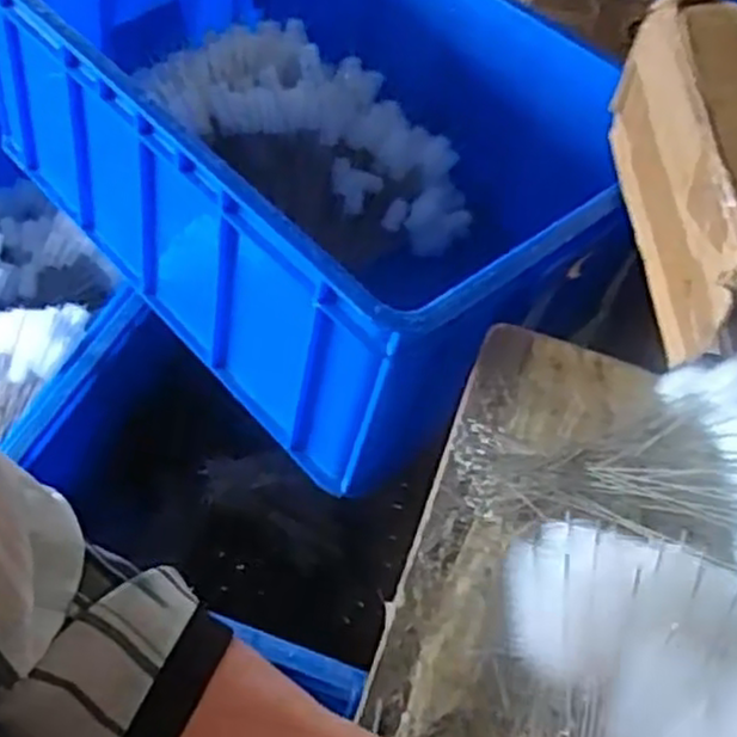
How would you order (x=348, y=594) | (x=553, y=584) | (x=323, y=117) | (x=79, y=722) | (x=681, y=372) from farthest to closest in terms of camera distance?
(x=323, y=117) → (x=348, y=594) → (x=681, y=372) → (x=79, y=722) → (x=553, y=584)

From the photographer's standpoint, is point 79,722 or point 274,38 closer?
point 79,722

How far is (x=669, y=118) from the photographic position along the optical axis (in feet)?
1.767

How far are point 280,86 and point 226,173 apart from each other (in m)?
0.266

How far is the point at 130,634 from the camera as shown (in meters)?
0.357

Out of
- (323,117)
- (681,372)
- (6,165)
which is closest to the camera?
(681,372)

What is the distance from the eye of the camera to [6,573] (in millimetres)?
304

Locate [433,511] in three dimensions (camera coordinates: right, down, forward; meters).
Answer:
(0.037, 0.083, 0.509)

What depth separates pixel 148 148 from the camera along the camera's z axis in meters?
0.667

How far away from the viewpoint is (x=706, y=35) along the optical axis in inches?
21.84

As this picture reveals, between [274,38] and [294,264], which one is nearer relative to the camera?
[294,264]

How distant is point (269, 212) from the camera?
587 mm

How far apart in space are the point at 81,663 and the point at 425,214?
2.093 feet

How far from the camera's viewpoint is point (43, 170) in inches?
34.43

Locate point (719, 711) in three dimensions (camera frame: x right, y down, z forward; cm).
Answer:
(9.7, 9.5, 25.2)

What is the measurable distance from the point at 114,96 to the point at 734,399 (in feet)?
1.674

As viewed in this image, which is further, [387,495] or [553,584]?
[387,495]

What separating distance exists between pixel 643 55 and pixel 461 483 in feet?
1.065

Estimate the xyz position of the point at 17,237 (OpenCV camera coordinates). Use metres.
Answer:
(-0.432, -0.161, 1.004)

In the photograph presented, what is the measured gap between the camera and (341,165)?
34.04 inches

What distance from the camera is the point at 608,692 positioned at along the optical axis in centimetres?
28.0

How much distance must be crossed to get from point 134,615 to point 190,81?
0.601m

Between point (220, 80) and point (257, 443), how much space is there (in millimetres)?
361
